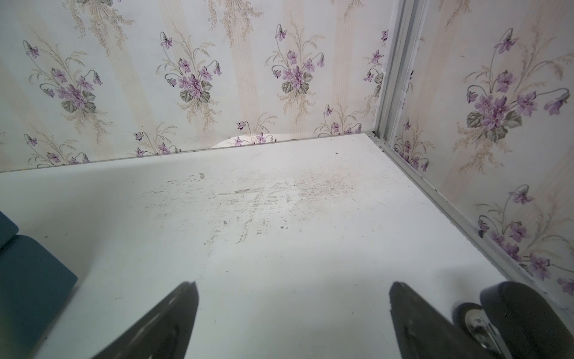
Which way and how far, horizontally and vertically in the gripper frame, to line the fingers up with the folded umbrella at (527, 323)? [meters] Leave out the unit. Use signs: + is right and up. 0.148, -0.043
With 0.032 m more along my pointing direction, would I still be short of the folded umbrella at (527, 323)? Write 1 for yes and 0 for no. 0
